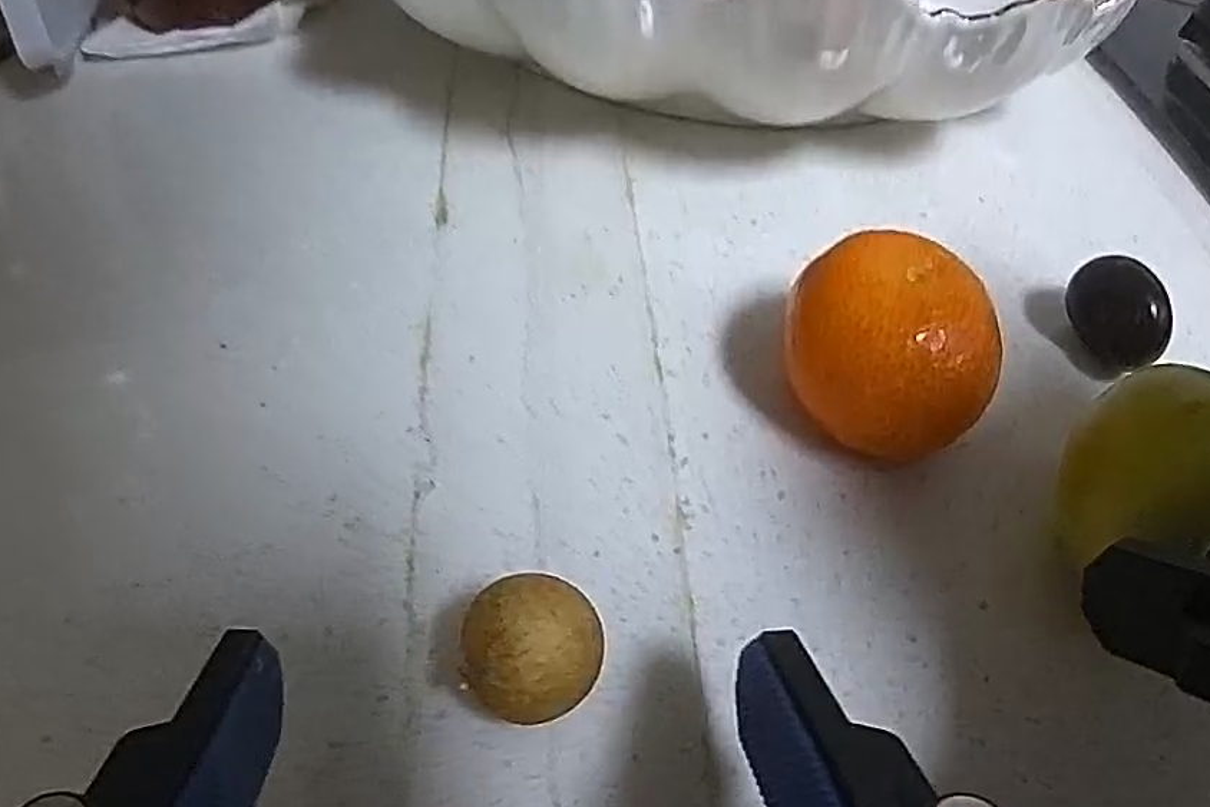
Cropping in from just one edge, from which edge, top or bottom, would the dark round fruit @ (1118, 307) survive longer than the small tan round fruit @ (529, 631)? Answer in JSON. Answer: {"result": "bottom"}
To slide the small tan round fruit @ (529, 631) until it touches the dark round fruit @ (1118, 307), which way, left or right, must the small tan round fruit @ (529, 631) be pushed as seen in the image? Answer in JSON. Answer: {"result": "right"}
Cropping steadily from the left border, which object starts losing pixels first: the dark round fruit @ (1118, 307) or the small tan round fruit @ (529, 631)? Answer in JSON. Answer: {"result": "the small tan round fruit"}
If y coordinates were measured upward from the bottom edge of the photo, which of the small tan round fruit @ (529, 631) or the dark round fruit @ (1118, 307) would have the larger y? Answer in JSON. Answer: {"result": "the dark round fruit"}
